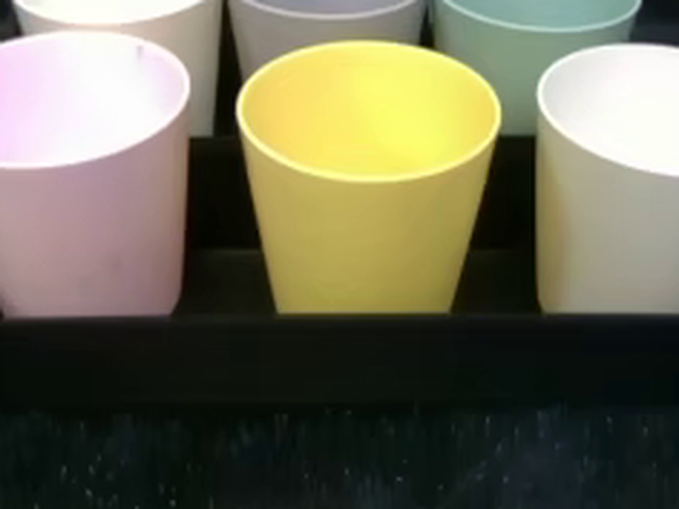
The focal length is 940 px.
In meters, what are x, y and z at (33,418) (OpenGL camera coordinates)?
(-0.096, -0.051, -0.303)

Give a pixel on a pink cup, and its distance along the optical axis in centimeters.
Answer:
[56, 168], 24.6 centimeters

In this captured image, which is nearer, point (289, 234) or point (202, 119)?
point (289, 234)

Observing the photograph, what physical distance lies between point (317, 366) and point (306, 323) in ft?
0.068

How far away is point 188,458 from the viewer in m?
0.291

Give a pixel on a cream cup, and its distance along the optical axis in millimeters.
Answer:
(666,173), 252 millimeters

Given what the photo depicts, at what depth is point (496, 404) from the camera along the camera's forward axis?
30.7 cm

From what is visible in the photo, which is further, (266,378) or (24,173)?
(266,378)

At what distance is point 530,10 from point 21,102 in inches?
8.29

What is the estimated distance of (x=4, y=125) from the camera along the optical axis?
290 mm

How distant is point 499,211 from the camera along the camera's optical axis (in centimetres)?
35.3

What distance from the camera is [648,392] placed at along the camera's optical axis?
0.305 meters

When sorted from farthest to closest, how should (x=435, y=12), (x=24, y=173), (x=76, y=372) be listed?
(x=435, y=12) → (x=76, y=372) → (x=24, y=173)

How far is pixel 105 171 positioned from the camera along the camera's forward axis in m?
0.254

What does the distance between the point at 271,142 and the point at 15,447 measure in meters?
0.121

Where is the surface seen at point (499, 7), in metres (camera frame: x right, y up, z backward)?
(0.068, 0.104, -0.383)

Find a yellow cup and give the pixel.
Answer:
(366,171)

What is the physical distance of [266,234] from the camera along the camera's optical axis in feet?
0.954

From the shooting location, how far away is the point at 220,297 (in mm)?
340

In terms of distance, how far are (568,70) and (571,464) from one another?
12.4cm
